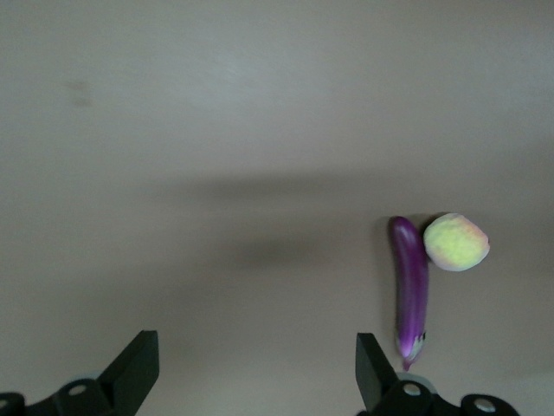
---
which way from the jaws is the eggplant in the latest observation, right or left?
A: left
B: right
B
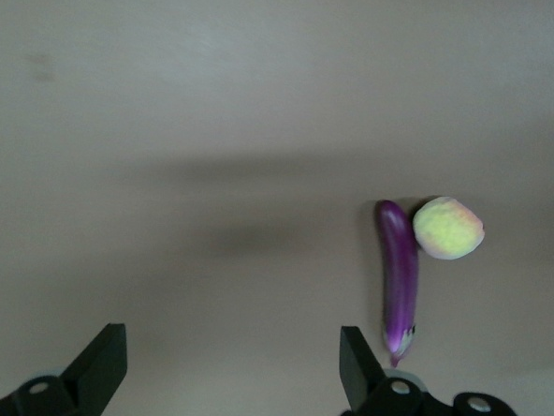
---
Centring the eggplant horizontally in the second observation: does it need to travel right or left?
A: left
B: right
A
